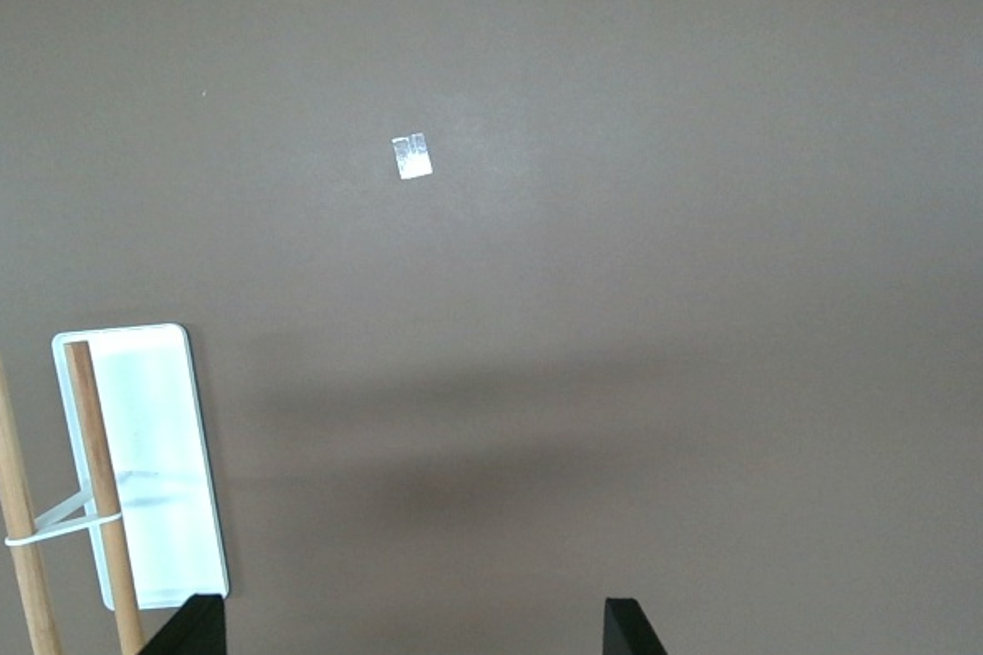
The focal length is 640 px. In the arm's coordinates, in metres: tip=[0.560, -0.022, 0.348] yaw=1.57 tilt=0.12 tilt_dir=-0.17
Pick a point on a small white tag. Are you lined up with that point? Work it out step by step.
Small white tag: at (410, 148)
Spot straight below the gripper: (453, 355)
Offset right in the image: about -0.028 m
Offset up in the image: about 0.158 m
Image right, in the arm's axes = (cos(yaw), sin(yaw)) = (cos(1.57), sin(1.57)) = (0.001, 1.000)
Image up, in the arm's axes = (-sin(yaw), cos(yaw)) = (-1.000, 0.001)
Move = offset right * image right + offset up * image up = -0.028 * (0.001, 1.000) + 0.158 * (-1.000, 0.001) = (-0.158, -0.028) m
Target = tip + move = (0.560, -0.022) + (-0.158, -0.028) = (0.402, -0.050) m
Length of the move = sqrt((-0.158)^2 + (-0.028)^2) = 0.160 m
Lined up (within 0.02 m)? 0.160 >= 0.02, so no
